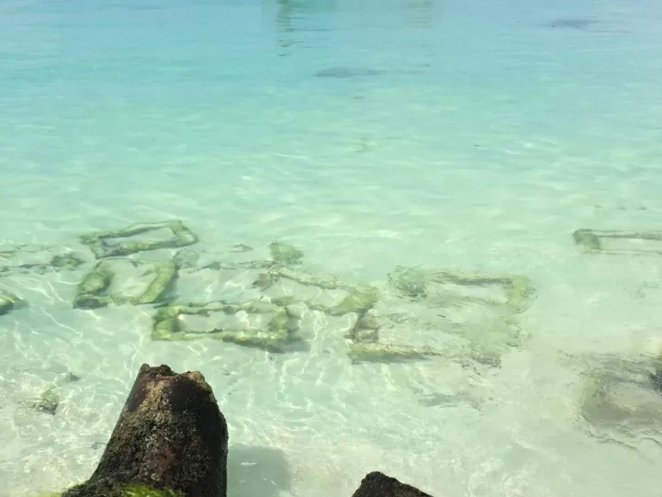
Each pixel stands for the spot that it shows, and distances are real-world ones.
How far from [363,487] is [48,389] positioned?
316 centimetres

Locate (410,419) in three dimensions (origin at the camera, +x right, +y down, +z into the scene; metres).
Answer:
(0.48, 1.05, 5.81)

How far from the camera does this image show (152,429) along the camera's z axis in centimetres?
418

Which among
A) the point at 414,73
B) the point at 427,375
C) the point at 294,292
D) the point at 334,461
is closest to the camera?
the point at 334,461

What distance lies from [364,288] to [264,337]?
124cm

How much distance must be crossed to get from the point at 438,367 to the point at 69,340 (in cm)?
266

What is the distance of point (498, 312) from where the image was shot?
7.32 m

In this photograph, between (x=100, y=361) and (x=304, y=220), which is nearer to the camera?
(x=100, y=361)

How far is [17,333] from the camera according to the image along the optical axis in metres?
6.74

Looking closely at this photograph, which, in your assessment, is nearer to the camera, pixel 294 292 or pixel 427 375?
pixel 427 375

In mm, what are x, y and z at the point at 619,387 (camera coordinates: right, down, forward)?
(1835, 883, 6183)

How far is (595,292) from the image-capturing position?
302 inches

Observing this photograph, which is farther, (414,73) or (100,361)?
(414,73)

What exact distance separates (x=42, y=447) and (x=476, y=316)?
3.44 metres

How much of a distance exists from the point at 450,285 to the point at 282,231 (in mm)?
1932

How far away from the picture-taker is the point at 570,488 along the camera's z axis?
5176 millimetres

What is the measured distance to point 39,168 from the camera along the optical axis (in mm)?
11224

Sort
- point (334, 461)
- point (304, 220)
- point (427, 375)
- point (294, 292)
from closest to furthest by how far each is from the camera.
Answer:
point (334, 461) → point (427, 375) → point (294, 292) → point (304, 220)

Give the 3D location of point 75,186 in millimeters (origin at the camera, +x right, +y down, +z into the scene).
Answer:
(-2967, -723, 10481)

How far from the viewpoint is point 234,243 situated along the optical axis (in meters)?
8.66

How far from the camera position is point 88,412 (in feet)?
18.9

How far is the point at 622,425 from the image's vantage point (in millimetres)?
5719

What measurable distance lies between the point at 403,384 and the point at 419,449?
0.75m
